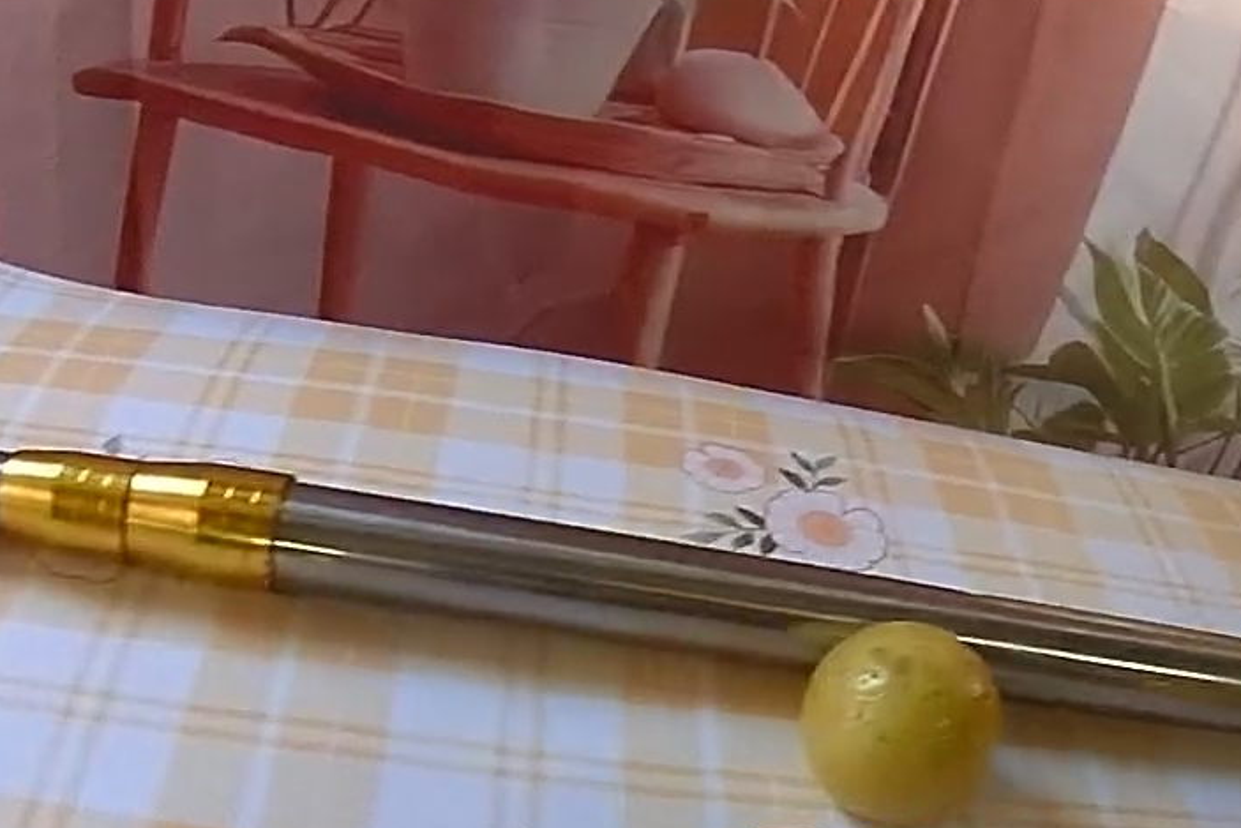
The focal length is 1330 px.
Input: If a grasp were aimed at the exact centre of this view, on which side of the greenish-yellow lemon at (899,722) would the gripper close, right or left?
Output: Left.
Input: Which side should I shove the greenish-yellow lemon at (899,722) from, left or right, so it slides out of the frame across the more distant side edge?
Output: Right.
